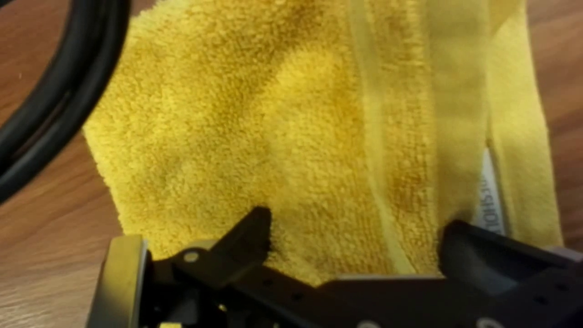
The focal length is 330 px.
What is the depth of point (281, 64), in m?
0.140
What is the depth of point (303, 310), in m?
0.077
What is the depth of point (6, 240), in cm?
19.2
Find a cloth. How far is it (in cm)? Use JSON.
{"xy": [218, 114], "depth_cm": 14.7}
